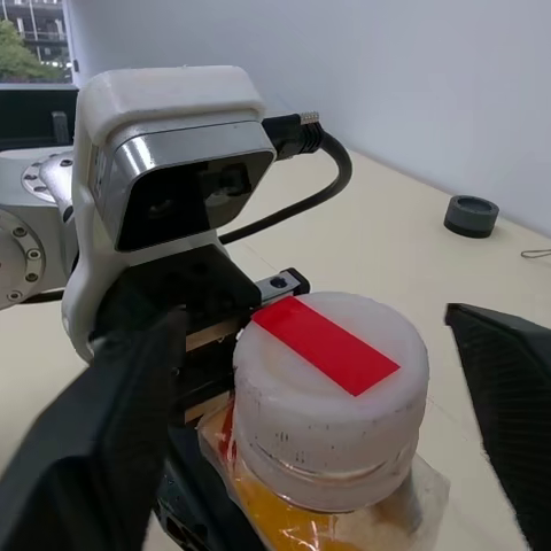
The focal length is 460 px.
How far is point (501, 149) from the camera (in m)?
0.633
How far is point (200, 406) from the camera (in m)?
0.140
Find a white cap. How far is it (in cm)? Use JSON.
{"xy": [332, 450], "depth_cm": 8.9}
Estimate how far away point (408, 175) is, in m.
0.774
